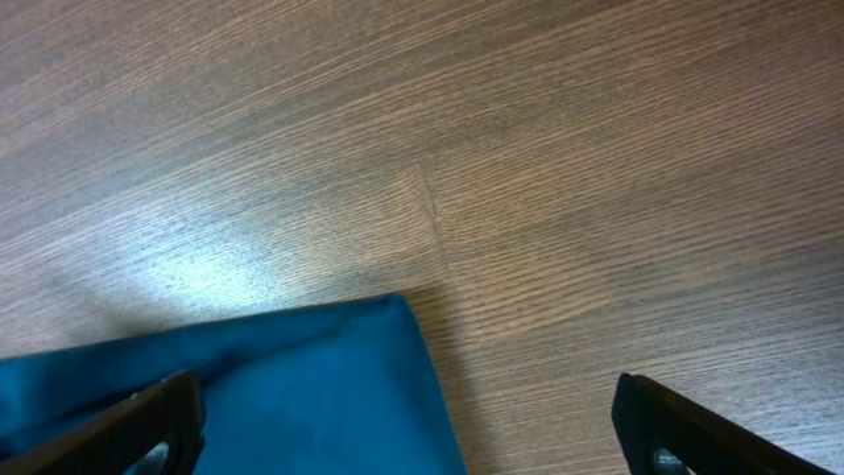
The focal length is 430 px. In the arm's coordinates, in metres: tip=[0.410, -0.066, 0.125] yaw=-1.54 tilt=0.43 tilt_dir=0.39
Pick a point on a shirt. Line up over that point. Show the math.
Shirt: at (330, 383)
Spot straight below the gripper: (459, 294)
Offset right in the picture ≈ -0.068 m
Offset up in the picture ≈ -0.049 m
Picture right, in the arm's axes = (cos(yaw), sin(yaw)) = (cos(-1.54), sin(-1.54)) = (0.031, -1.000)
Picture up, in the arm's axes = (-sin(yaw), cos(yaw)) = (1.000, 0.031)
Move = offset right × picture right + offset up × picture up = -0.068 × (0.031, -1.000) + (-0.049) × (1.000, 0.031) = (-0.051, 0.066) m
Target = tip + move = (0.410, -0.066) + (-0.051, 0.066) = (0.359, 0.000) m
Distance to move = √((-0.051)² + 0.066²) = 0.083 m
Lined up already (within 0.02 m)? 0.083 ≥ 0.02, so no
